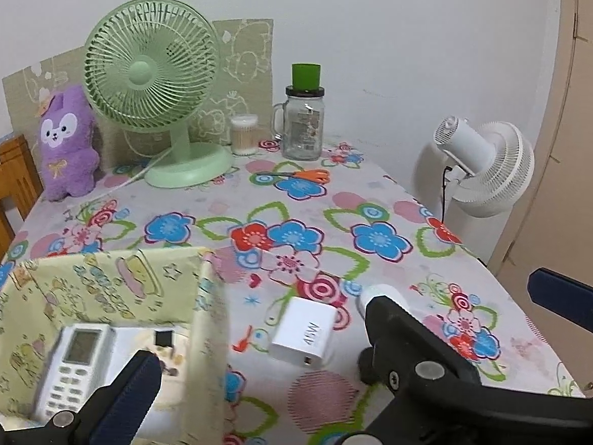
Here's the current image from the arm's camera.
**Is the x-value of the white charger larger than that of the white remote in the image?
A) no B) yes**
B)

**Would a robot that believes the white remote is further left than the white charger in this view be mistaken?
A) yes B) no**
B)

